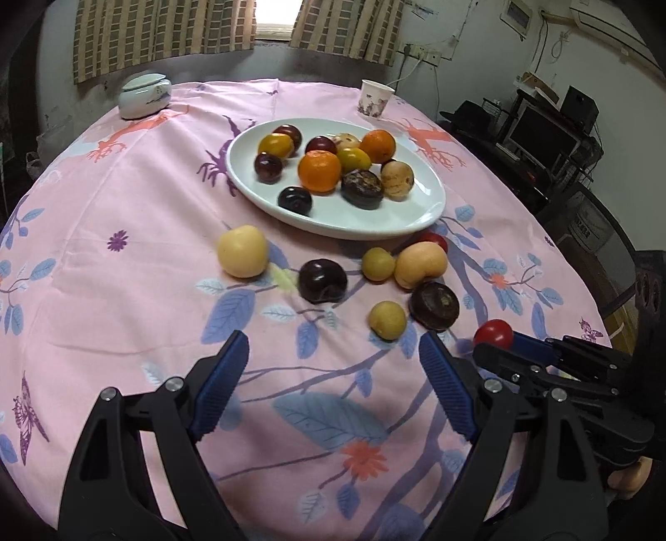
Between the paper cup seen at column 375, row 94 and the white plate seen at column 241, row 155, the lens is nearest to the white plate.
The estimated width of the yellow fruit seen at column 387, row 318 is 2.7 centimetres.
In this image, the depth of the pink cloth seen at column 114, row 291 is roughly 14.7 centimetres.
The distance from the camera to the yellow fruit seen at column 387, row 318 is 16.7 centimetres.
